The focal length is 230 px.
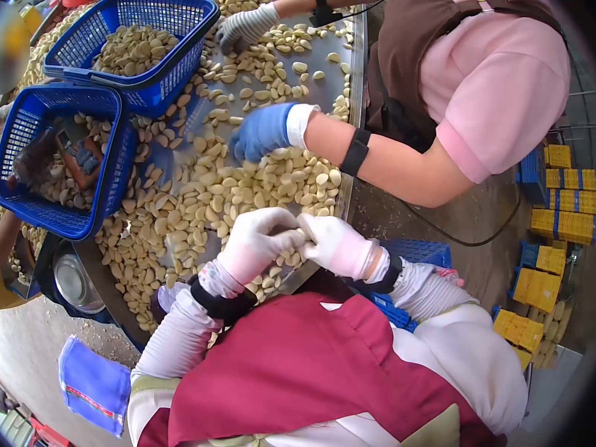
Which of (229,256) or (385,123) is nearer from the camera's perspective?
(229,256)

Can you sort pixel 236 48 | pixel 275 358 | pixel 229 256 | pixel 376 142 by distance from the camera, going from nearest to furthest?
pixel 275 358, pixel 376 142, pixel 229 256, pixel 236 48

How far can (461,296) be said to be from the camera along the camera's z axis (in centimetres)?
27.4

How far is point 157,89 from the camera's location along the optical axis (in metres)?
0.262

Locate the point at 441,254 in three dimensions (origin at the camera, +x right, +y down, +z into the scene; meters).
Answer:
(0.715, 0.151, 0.960)

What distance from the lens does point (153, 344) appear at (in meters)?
0.244

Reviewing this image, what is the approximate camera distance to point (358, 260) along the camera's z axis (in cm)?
30.3

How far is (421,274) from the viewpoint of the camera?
300 millimetres

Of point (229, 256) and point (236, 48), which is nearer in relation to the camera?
point (229, 256)

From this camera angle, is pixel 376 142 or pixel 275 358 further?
pixel 376 142

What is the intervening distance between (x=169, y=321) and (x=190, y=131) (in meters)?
0.352

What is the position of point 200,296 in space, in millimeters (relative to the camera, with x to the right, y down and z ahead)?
(-130, 100, 277)

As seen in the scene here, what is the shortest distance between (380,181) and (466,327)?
210mm

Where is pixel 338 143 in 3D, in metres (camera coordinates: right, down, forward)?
(0.054, -0.105, 0.286)

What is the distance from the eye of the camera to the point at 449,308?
0.896 feet

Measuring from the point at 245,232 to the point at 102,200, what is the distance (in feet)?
0.696

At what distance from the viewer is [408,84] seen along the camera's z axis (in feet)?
0.860

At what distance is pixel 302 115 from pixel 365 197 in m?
1.161

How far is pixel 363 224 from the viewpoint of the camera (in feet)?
4.647

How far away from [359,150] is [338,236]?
0.118 metres

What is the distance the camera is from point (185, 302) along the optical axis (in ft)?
0.881

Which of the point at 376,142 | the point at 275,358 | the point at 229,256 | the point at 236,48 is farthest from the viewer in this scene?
the point at 236,48

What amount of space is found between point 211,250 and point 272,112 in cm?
28.9
